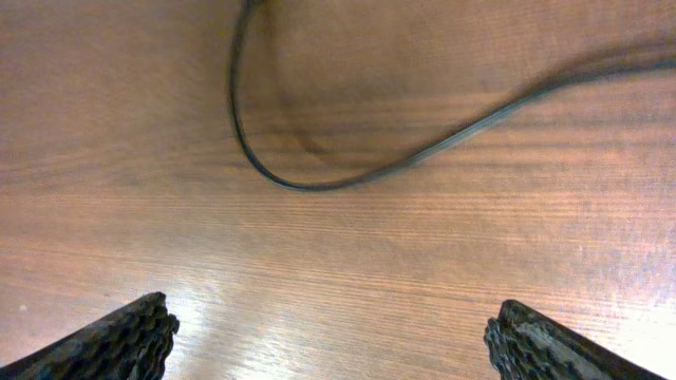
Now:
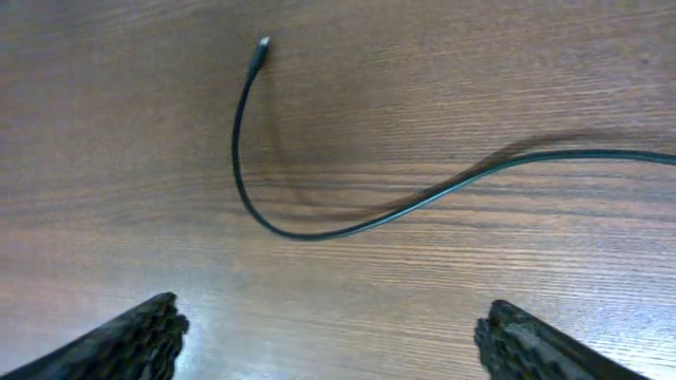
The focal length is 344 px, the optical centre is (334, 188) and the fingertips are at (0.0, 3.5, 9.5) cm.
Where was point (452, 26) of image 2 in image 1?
out of view
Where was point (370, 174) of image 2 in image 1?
[384, 113]
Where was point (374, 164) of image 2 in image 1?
[389, 100]
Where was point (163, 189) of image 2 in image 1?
[162, 144]
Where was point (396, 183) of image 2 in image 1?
[415, 120]
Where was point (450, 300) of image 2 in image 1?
[480, 254]
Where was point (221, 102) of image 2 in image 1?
[216, 42]
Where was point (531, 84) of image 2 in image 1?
out of view
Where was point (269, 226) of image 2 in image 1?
[272, 177]
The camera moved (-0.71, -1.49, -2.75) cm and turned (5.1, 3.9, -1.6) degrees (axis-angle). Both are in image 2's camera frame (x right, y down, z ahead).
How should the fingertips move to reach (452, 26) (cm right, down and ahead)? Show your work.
Match in image 1: out of view, so can't triangulate
Depth by eye: about 20.7 cm
Right of the camera = (x - centre x) * depth / focal length = (452 - 334) * 20.7 / 344 = 7.1 cm
Down from the camera = (y - centre y) * depth / focal length = (26 - 188) * 20.7 / 344 = -9.7 cm
From the fingertips = (right, down, depth) - fingertips = (7.1, -9.7, 20.7) - (0.0, 3.5, 9.5) = (7.1, -13.2, 11.2) cm
Would the fingertips close on that exact spot? no
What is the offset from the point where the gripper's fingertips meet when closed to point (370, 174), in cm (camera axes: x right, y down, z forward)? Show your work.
Match in image 1: (384, 113)
Lens distortion: small
Without the rotation = (384, 113) rotated by (-5.1, -3.9, 1.6) degrees = (361, 146)
Disparity in y = 146 - 174 = -28 px
Pixels from centre = 146 - 188 = -42 px
Depth = (focal length * move down - pixels from centre * move ahead) / disparity = (344 * (-1.49) - (-42) * (-2.75)) / (-28) = (-512.56 - 115.5) / (-28) = -628.06 / (-28) = 22.4 cm
Right of the camera = (x - centre x) * depth / focal length = (370 - 334) * 22.4 / 344 = 2.3 cm
Down from the camera = (y - centre y) * depth / focal length = (174 - 188) * 22.4 / 344 = -0.9 cm
From the fingertips = (right, down, depth) - fingertips = (2.3, -0.9, 22.4) - (0.0, 3.5, 9.5) = (2.3, -4.4, 12.9) cm
Would the fingertips close on that exact spot? no
